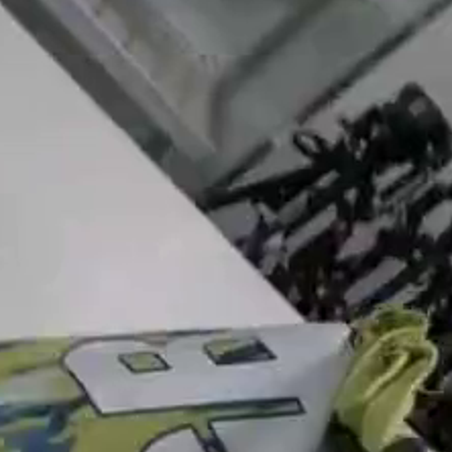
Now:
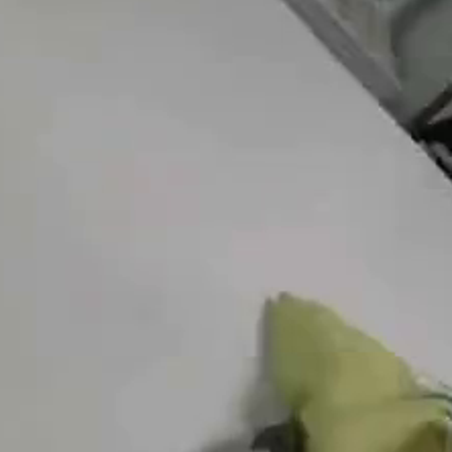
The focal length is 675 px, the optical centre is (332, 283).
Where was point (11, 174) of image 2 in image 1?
out of view
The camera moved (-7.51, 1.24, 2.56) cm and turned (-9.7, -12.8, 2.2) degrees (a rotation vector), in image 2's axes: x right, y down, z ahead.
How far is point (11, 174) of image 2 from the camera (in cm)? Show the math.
Same point in image 1: out of view, so can't triangulate
Depth ≈ 18.7 cm
